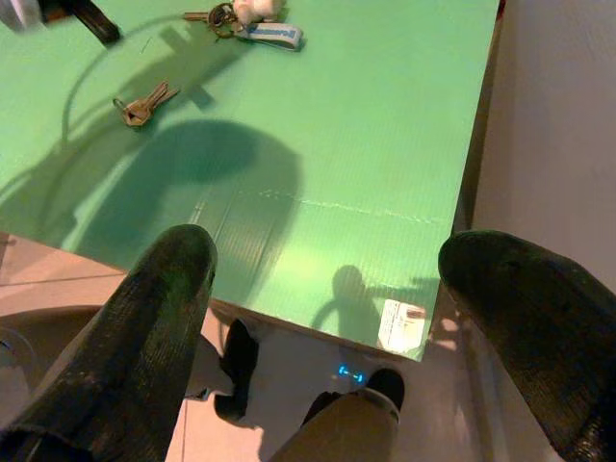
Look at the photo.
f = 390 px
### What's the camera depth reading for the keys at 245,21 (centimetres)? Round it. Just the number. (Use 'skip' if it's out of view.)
32

